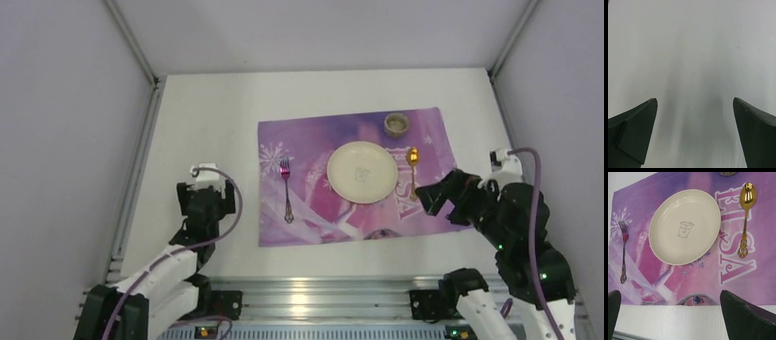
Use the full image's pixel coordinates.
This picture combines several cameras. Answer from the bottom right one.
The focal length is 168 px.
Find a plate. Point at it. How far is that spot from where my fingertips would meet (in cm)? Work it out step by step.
Where the fingertips would meet: at (670, 293), depth ≈ 14.9 cm
Plate: at (685, 226), depth ≈ 43.6 cm
Forward = object depth - fingertip depth = 43.6 - 14.9 = 28.7 cm
Right of the fingertips ≈ 3.2 cm
Down from the fingertips ≈ -13.5 cm
Straight-line distance = √(forward² + right² + down²) = √(28.7² + 3.2² + (-13.5)²) = 31.9 cm
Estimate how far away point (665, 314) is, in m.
0.421
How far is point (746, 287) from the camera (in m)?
0.338
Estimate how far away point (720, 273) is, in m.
0.371
